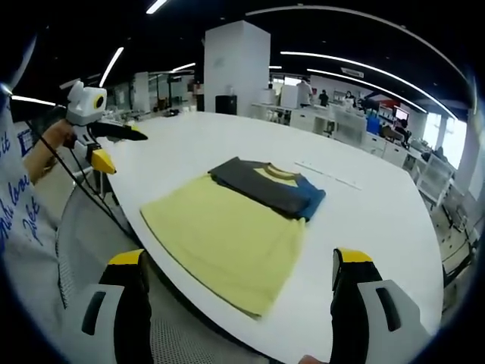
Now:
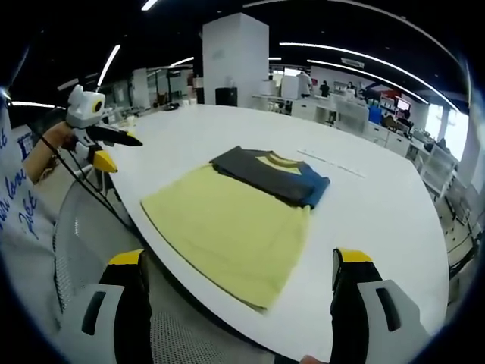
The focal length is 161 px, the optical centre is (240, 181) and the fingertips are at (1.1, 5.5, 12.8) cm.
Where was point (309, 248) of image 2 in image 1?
[303, 259]
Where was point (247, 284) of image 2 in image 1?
[243, 293]
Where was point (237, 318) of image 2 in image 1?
[233, 324]
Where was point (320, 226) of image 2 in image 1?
[316, 237]
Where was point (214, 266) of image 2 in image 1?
[212, 275]
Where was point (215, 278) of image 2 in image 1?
[212, 286]
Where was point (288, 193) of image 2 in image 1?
[284, 206]
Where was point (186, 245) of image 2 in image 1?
[185, 254]
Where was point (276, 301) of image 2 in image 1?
[270, 309]
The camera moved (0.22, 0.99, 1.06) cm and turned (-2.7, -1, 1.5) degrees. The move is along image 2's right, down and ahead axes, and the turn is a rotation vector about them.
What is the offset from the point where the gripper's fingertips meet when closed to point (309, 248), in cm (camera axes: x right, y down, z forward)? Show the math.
Match in image 1: (303, 259)
Lens distortion: too large to triangulate
Estimated depth: about 25.8 cm
Right of the camera: about 12.7 cm
Down from the camera: about 12.2 cm
Offset = (right, down, depth) - fingertips = (12.7, 12.2, 25.8) - (1.1, 5.5, 12.8) = (11.6, 6.7, 13.0) cm
Between the fingers? no
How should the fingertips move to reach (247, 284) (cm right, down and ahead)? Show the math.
Match in image 1: (243, 293)
Lens distortion: too large to triangulate
Estimated depth: about 20.8 cm
Right of the camera: about 1.1 cm
Down from the camera: about 15.6 cm
Offset = (right, down, depth) - fingertips = (1.1, 15.6, 20.8) - (1.1, 5.5, 12.8) = (0.0, 10.1, 8.0) cm
Between the fingers? no
